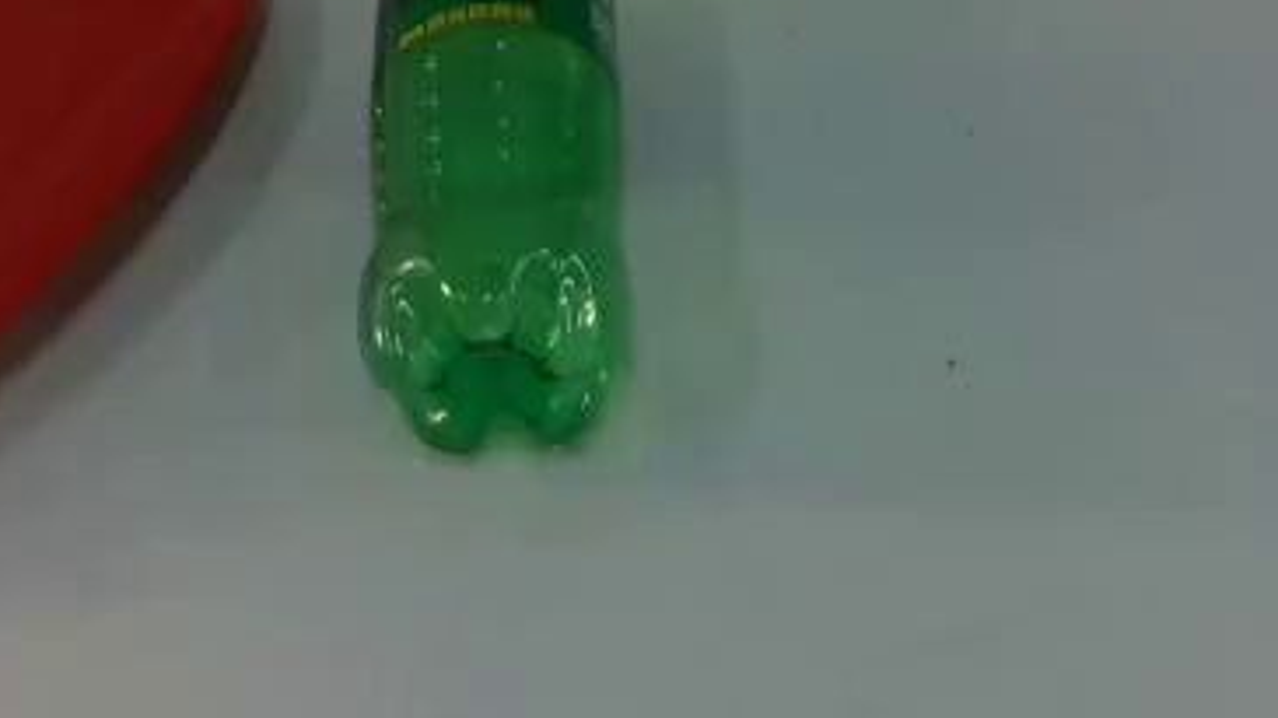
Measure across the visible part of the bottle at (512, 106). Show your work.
Real size ~ 6.0 cm
Edge pixels: (372, 106), (617, 106)
Size in pixels = 617 - 372 = 245 px
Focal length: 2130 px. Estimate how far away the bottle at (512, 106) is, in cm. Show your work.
Distance from the camera = focal length * real size / size in pixels = 2130 * 6.0 / 245 = 52.2 cm
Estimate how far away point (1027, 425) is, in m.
0.520
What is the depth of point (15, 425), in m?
0.522
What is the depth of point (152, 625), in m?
0.482
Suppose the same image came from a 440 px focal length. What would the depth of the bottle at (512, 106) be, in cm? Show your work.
Distance from the camera = focal length * real size / size in pixels = 440 * 6.0 / 245 = 10.8 cm
